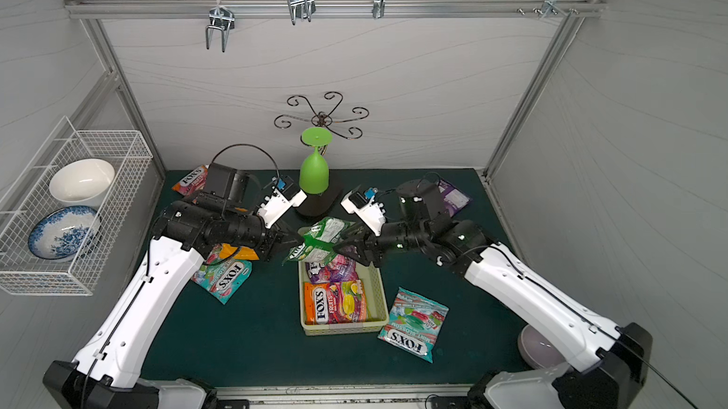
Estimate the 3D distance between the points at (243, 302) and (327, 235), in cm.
38.9
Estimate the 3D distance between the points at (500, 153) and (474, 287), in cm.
82.9
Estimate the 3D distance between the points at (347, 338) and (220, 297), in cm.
35.3
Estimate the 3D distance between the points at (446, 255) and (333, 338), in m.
0.45
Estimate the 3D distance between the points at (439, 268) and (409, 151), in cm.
75.0
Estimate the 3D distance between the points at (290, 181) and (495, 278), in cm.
35.3
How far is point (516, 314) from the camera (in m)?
0.50
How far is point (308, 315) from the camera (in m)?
0.89
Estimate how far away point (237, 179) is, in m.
0.56
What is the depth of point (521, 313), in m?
0.48
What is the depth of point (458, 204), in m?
1.14
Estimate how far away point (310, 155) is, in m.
0.90
